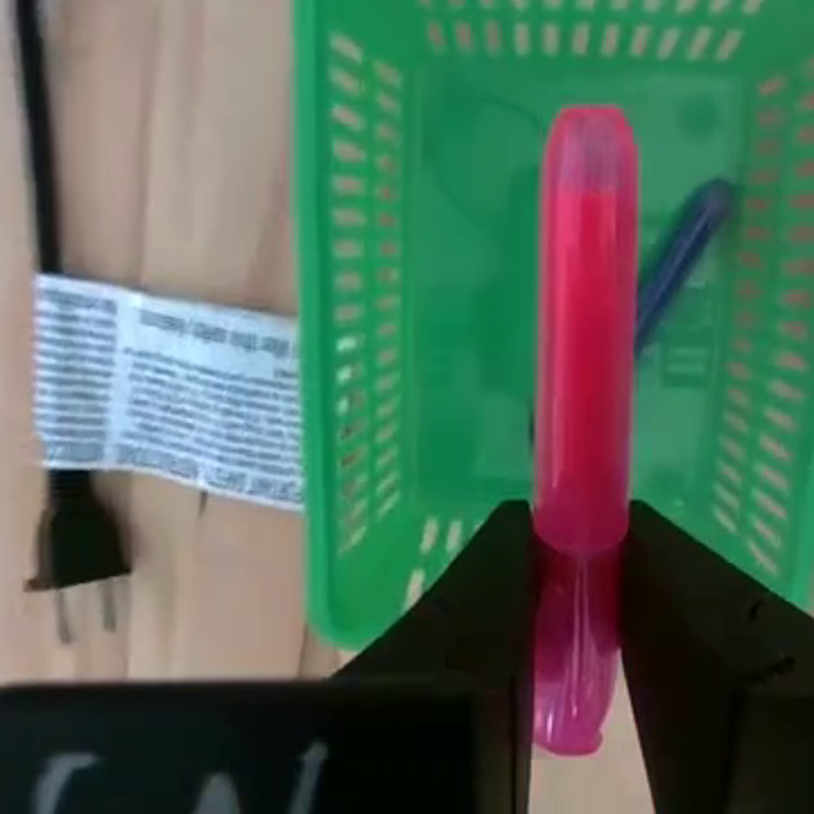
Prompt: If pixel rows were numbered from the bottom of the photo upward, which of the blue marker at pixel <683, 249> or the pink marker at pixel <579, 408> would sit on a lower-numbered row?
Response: the pink marker

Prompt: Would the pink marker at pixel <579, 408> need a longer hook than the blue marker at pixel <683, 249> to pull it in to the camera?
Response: no

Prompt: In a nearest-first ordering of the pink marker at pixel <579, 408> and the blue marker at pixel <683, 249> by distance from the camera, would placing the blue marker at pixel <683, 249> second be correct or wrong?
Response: correct

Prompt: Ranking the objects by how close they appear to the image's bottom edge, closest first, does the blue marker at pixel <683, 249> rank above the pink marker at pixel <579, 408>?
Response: no

